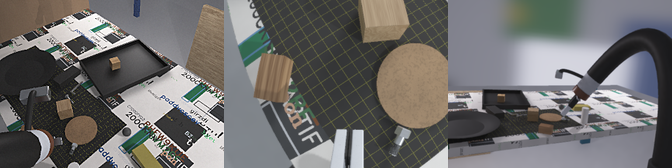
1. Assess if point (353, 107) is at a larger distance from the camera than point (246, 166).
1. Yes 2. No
2. No
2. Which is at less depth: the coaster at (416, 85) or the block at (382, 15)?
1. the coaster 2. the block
2. the block
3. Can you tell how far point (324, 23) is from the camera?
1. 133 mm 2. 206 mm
2. 206 mm
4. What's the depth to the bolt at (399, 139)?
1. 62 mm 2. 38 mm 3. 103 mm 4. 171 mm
4. 171 mm
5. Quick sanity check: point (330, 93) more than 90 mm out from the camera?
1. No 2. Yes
2. Yes
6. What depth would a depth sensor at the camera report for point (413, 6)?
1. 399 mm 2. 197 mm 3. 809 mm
2. 197 mm
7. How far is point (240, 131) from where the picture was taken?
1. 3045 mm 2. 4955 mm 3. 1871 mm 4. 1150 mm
4. 1150 mm
